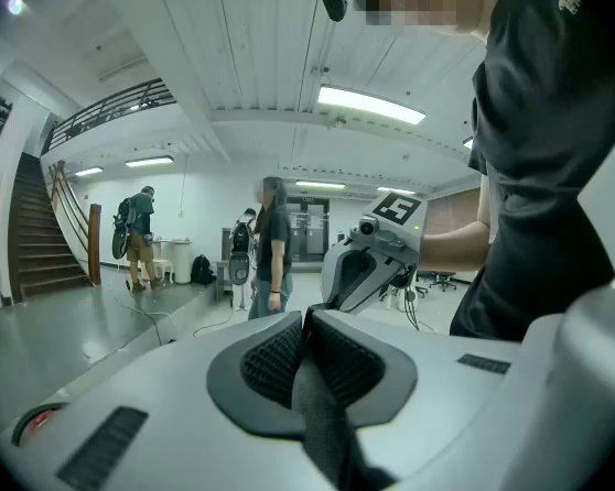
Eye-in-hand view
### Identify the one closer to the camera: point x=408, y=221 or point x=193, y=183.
point x=408, y=221

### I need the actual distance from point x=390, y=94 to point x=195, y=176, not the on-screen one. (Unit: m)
approx. 3.69 m

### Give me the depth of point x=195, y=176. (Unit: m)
approx. 2.92 m

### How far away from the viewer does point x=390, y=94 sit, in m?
approx. 1.43 m

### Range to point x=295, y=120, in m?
approx. 1.89 m

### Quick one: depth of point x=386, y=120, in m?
approx. 1.93 m

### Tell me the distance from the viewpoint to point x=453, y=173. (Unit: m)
approx. 3.31 m

